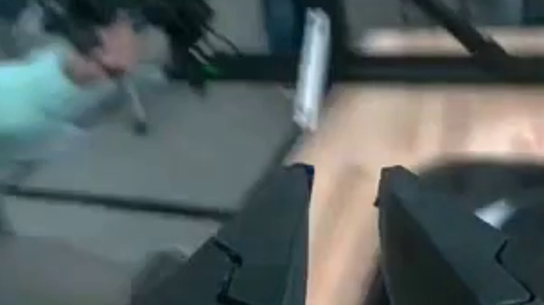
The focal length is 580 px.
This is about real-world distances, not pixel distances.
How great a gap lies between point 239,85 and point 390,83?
9.23 inches

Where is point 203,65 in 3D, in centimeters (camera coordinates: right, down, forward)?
(-10.5, -13.7, 91.0)

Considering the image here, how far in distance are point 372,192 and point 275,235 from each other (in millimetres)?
519

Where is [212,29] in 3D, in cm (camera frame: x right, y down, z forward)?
(-9.1, -19.2, 90.2)

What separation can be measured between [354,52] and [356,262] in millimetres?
422

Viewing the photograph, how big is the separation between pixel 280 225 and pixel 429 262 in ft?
0.069

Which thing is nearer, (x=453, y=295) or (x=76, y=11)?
(x=453, y=295)

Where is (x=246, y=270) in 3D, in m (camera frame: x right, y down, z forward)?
(-0.003, 0.013, 0.068)

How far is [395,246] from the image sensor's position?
9.6 cm

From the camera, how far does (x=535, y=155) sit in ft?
1.919

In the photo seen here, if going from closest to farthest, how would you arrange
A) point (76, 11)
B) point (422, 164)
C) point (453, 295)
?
point (453, 295) → point (422, 164) → point (76, 11)

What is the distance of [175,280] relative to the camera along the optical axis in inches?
2.60

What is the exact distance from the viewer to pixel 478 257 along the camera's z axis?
71mm

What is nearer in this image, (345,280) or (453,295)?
(453,295)

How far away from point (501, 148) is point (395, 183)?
0.557 meters

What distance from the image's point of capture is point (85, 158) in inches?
35.23

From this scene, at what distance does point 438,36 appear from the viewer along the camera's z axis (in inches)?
33.50

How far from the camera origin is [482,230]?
0.259ft

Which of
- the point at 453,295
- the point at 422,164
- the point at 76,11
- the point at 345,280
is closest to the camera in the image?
the point at 453,295

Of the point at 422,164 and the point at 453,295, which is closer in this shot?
the point at 453,295

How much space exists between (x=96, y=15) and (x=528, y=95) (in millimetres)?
589

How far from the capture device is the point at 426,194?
9.2cm

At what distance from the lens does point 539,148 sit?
596 millimetres
